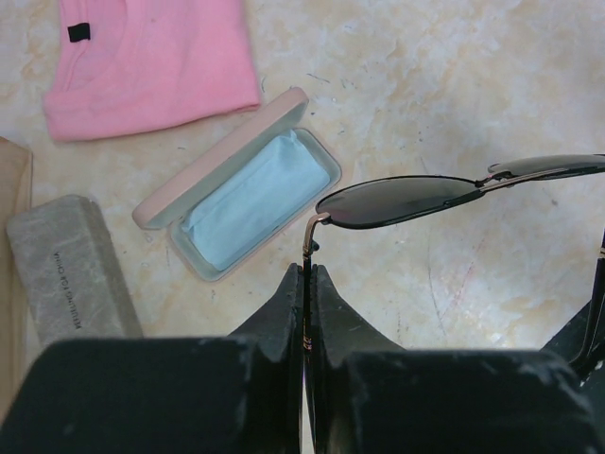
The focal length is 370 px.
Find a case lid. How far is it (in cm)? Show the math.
Position in the image: (282, 113)
Edges: (138, 226), (305, 94)
Size in the image = sqrt((305 - 138)**2 + (226 - 94)**2) = 213 px
True size ~ 15.8 cm
Distance = focal length * true size / size in the image = 370 * 15.8 / 213 = 27.4 cm
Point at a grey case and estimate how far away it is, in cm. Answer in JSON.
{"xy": [68, 265], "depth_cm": 30.4}
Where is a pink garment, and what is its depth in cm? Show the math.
Position in the image: (163, 63)
Edges: (57, 70), (254, 70)
Size in the image = 254 - 57 = 197 px
True size ~ 19.4 cm
Distance = focal length * true size / size in the image = 370 * 19.4 / 197 = 36.4 cm
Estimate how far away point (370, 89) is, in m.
0.369
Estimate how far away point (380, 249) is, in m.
0.343
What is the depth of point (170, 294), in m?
0.334
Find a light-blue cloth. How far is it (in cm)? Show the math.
Position in the image: (282, 177)
Edges: (197, 250), (309, 154)
Size in the image = sqrt((309 - 197)**2 + (250 - 154)**2) = 148 px
True size ~ 13.5 cm
Distance = focal length * true size / size in the image = 370 * 13.5 / 148 = 33.8 cm
